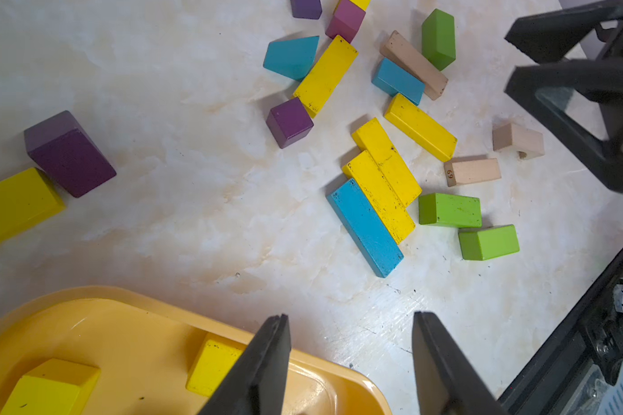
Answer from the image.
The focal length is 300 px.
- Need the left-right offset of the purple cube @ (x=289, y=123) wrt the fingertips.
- Left 2 in
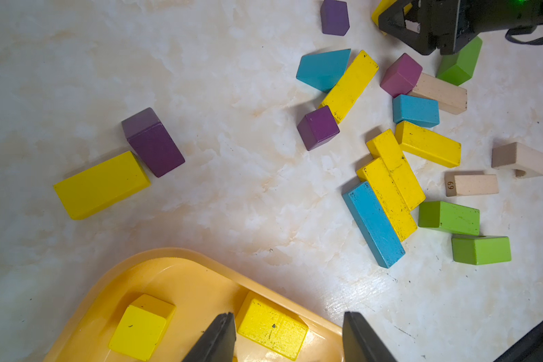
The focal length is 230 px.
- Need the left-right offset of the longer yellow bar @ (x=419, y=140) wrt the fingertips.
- Right 6 in
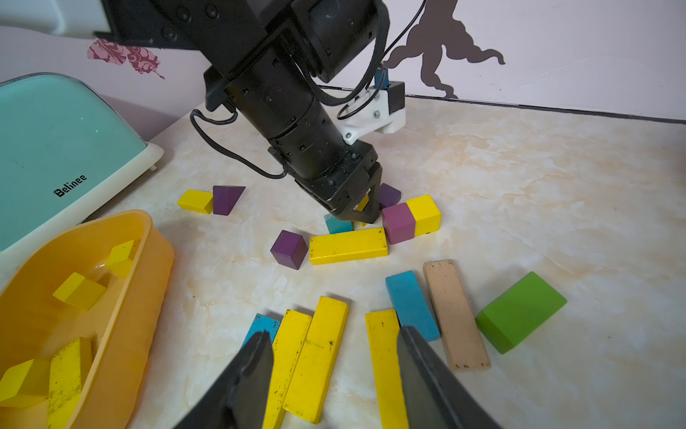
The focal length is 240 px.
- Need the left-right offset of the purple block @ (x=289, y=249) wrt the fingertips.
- Left 2 in
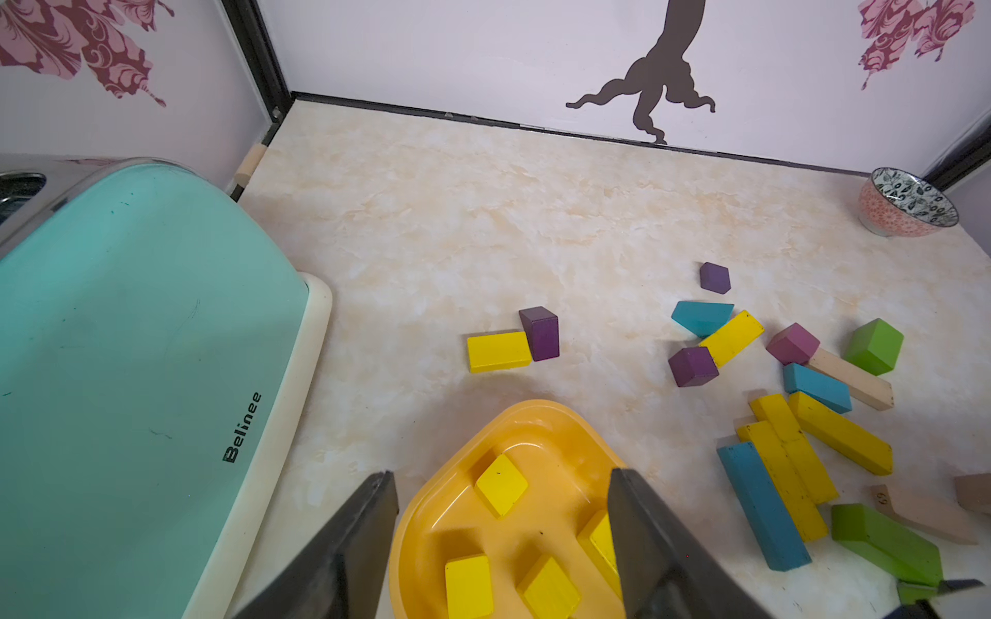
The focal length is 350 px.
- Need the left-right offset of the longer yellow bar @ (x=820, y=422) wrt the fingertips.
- Right 13 in
